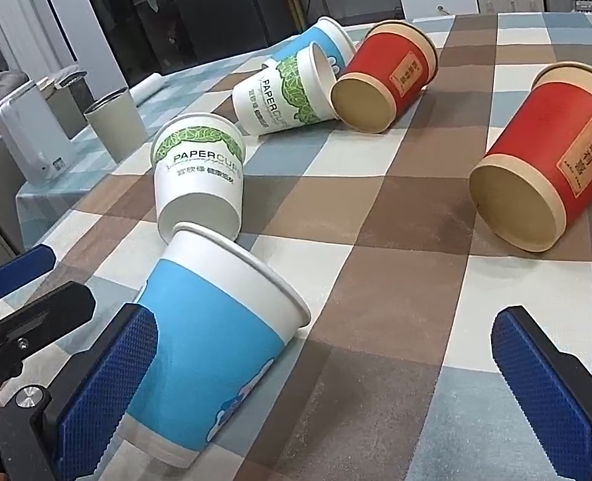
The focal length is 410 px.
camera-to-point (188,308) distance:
6 in.
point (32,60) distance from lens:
98 in.
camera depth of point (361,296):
8 in.
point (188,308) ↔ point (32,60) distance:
134 in.
